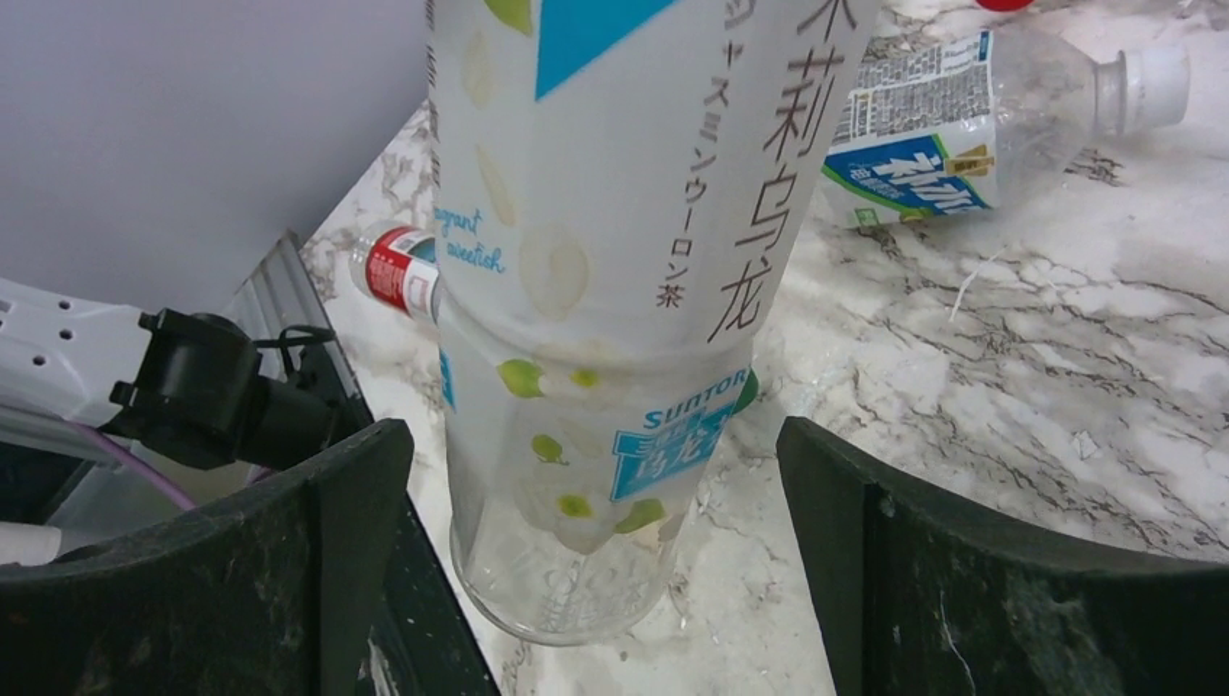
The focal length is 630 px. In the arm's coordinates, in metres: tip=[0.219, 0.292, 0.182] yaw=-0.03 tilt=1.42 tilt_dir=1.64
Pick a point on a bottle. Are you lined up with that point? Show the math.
Bottle: at (974, 115)
Going straight down, the gripper lands at: (590, 429)
Gap right in the picture ≈ 0.112 m
Gap up in the picture ≈ 0.140 m
Picture right, in the arm's axes = (cos(yaw), sin(yaw)) = (cos(-0.03), sin(-0.03)) = (1.000, -0.030)
Picture up, in the arm's axes = (-sin(yaw), cos(yaw)) = (0.030, 1.000)
Move = gap right × picture right + gap up × picture up = 0.112 × (1.000, -0.030) + 0.140 × (0.030, 1.000) = (0.116, 0.137) m
New position = tip + move = (0.219, 0.292) + (0.116, 0.137) = (0.335, 0.429) m
Length of the move = √(0.116² + 0.137²) = 0.180 m
Lined up (within 0.02 m)? 0.180 ≥ 0.02, so no
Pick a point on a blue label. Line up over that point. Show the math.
Blue label: at (893, 174)
Going straight down, the gripper lands at: (590, 429)
Gap right in the picture ≈ 0.079 m
Gap up in the picture ≈ 0.139 m
Picture right, in the arm's axes = (cos(yaw), sin(yaw)) = (cos(-0.03), sin(-0.03)) = (1.000, -0.030)
Picture up, in the arm's axes = (-sin(yaw), cos(yaw)) = (0.030, 1.000)
Move = gap right × picture right + gap up × picture up = 0.079 × (1.000, -0.030) + 0.139 × (0.030, 1.000) = (0.083, 0.137) m
New position = tip + move = (0.219, 0.292) + (0.083, 0.137) = (0.302, 0.429) m
Length of the move = √(0.083² + 0.137²) = 0.160 m
Already lined up (within 0.02 m)? 0.160 ≥ 0.02, so no
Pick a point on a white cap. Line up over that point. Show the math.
White cap: at (1154, 65)
Going straight down, the gripper lands at: (590, 429)
Gap right in the picture ≈ 0.172 m
Gap up in the picture ≈ 0.144 m
Picture right, in the arm's axes = (cos(yaw), sin(yaw)) = (cos(-0.03), sin(-0.03)) = (1.000, -0.030)
Picture up, in the arm's axes = (-sin(yaw), cos(yaw)) = (0.030, 1.000)
Move = gap right × picture right + gap up × picture up = 0.172 × (1.000, -0.030) + 0.144 × (0.030, 1.000) = (0.176, 0.139) m
New position = tip + move = (0.219, 0.292) + (0.176, 0.139) = (0.395, 0.431) m
Length of the move = √(0.176² + 0.139²) = 0.224 m
Already lined up (within 0.02 m)? 0.224 ≥ 0.02, so no
